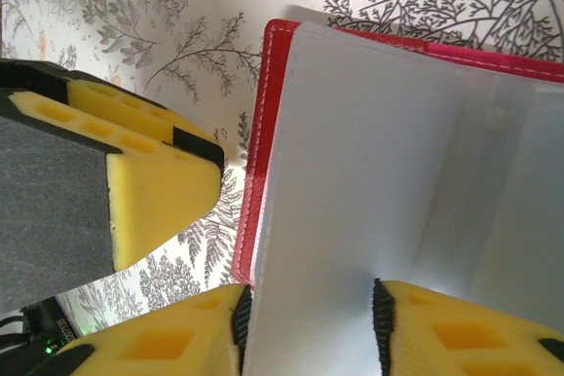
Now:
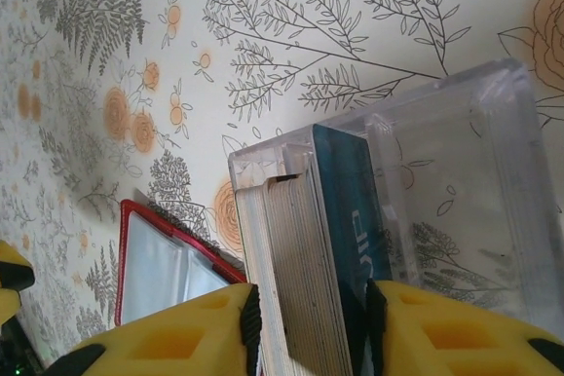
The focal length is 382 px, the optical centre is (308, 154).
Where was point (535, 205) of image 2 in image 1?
out of view
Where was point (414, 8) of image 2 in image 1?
out of view
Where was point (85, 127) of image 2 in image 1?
out of view
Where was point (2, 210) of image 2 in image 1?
hidden
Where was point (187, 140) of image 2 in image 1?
out of view
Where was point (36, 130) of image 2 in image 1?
out of view
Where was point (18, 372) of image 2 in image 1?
[48, 350]
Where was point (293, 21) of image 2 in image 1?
out of view
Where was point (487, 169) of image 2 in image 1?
out of view
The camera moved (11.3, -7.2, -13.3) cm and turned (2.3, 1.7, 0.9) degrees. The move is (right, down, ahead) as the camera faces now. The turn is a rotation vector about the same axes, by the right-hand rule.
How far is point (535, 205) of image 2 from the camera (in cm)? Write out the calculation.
Match in image 1: out of view, so can't triangulate
Estimated depth ≈ 11.8 cm
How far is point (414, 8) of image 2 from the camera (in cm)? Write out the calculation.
Match in image 1: out of view, so can't triangulate
Estimated depth ≈ 13.8 cm
